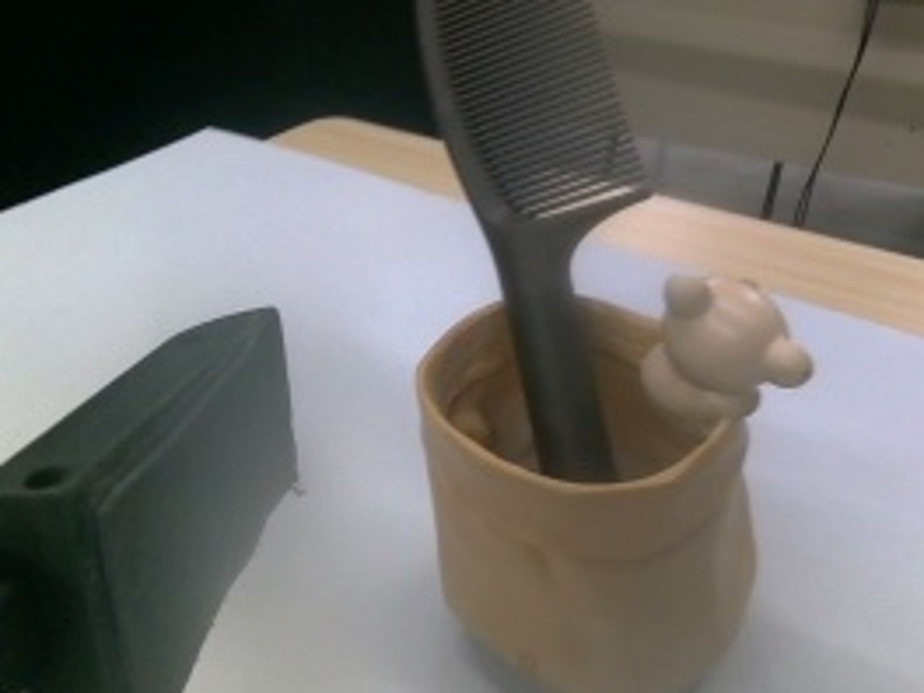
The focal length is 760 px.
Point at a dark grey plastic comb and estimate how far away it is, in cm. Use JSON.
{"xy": [533, 131], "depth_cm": 19.7}
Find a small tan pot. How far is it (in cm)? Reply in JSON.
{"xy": [596, 575], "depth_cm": 15.8}
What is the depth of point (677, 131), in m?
1.551
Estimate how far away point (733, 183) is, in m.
1.693
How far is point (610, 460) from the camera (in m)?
0.188
